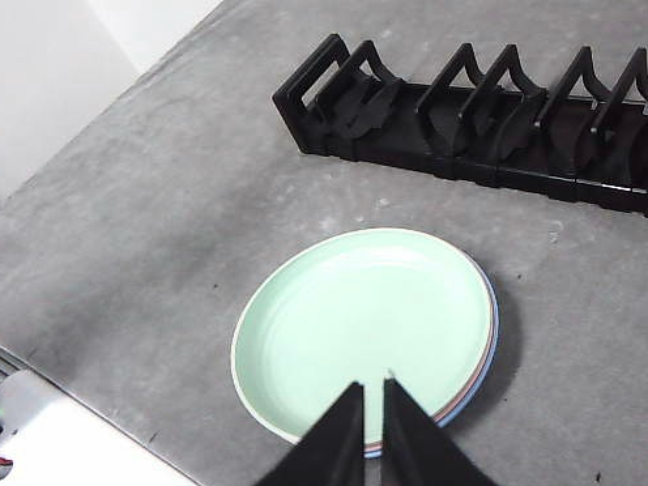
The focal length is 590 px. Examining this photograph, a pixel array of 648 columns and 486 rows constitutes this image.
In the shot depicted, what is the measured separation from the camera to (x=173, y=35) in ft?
4.943

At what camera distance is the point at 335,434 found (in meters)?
0.096

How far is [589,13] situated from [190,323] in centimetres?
54.6

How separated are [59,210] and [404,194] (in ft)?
1.632

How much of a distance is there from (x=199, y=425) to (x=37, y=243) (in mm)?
425

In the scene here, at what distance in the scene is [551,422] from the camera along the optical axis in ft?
1.226

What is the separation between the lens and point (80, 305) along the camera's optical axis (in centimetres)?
66.7

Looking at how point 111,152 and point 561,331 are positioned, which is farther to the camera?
point 111,152

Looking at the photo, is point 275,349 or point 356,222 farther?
point 356,222

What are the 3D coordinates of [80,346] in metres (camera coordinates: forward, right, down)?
(0.618, -0.245, 0.106)

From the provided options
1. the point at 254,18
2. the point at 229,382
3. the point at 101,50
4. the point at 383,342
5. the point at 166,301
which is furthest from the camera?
the point at 101,50

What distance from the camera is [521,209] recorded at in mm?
503

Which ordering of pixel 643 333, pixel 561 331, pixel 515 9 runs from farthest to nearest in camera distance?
pixel 515 9, pixel 561 331, pixel 643 333

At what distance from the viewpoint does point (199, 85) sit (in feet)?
3.006

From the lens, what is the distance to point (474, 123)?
0.543m

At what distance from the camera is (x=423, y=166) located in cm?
57.7

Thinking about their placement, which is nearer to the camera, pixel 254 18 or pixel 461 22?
pixel 461 22

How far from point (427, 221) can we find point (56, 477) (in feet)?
1.276

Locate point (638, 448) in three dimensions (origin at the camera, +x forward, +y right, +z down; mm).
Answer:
(342, 190, 125)

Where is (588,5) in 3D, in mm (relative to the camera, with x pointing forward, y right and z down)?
(660, 301, -270)

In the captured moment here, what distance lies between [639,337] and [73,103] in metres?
1.573

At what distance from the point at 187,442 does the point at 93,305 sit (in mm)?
241

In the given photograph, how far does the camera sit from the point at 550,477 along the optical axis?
0.352 m
